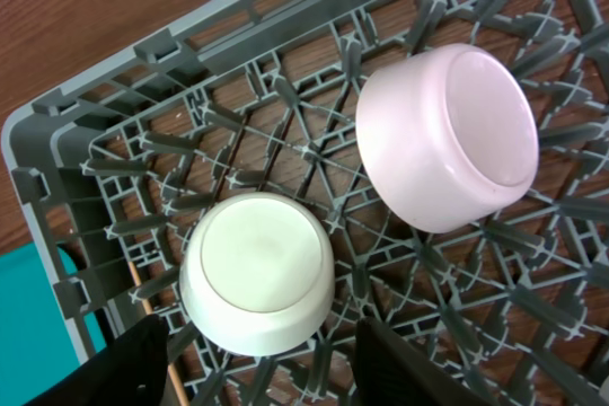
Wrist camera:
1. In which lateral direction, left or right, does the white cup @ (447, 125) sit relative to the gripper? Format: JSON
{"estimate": "right"}
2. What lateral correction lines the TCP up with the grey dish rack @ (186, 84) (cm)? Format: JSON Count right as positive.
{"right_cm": -6.7}
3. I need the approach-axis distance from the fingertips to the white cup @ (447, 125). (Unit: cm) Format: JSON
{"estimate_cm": 11.3}
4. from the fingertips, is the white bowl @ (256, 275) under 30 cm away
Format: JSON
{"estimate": true}
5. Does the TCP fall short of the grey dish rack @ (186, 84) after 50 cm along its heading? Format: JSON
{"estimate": false}
